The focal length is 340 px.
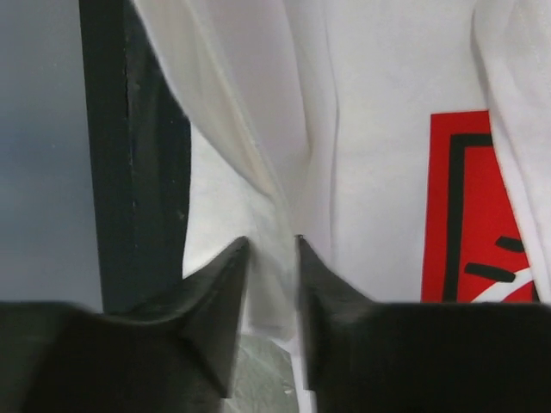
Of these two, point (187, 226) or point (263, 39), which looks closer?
point (263, 39)

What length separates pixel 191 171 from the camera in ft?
0.811

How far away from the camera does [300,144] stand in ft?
0.584

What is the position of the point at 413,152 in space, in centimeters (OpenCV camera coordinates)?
(6.8, -2.7, 17.4)

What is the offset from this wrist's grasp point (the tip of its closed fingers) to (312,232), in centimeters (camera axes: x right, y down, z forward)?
(2.2, -0.3, 3.9)

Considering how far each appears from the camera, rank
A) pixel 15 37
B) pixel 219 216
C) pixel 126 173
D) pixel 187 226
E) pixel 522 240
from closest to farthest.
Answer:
pixel 522 240 → pixel 219 216 → pixel 187 226 → pixel 126 173 → pixel 15 37

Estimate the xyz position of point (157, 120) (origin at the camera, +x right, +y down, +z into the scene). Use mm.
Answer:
(-95, -64, 255)

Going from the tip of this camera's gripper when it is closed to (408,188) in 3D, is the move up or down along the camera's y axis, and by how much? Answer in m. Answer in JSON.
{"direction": "up", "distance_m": 0.027}

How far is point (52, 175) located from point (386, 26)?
332mm

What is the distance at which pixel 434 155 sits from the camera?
0.554ft

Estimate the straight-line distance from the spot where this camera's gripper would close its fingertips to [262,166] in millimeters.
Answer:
37

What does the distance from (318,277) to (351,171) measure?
0.349 feet

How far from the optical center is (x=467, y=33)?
0.155 meters

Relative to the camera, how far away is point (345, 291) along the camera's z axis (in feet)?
0.289

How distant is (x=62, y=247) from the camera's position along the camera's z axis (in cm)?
34.1

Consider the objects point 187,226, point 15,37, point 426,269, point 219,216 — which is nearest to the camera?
point 426,269

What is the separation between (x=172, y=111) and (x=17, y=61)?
22.6cm

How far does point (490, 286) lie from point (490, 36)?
11.4 cm

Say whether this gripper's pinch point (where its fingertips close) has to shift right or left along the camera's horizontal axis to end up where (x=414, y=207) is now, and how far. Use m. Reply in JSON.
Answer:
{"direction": "right", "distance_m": 0.075}

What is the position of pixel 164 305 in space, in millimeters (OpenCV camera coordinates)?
(-27, 23, 76)

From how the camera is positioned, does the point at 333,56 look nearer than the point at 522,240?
No

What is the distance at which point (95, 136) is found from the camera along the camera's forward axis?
0.294 meters

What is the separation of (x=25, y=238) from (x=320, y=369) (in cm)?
43.5

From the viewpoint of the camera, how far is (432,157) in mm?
169

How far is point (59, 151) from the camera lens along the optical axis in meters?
0.325

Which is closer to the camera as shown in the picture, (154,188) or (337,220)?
(337,220)
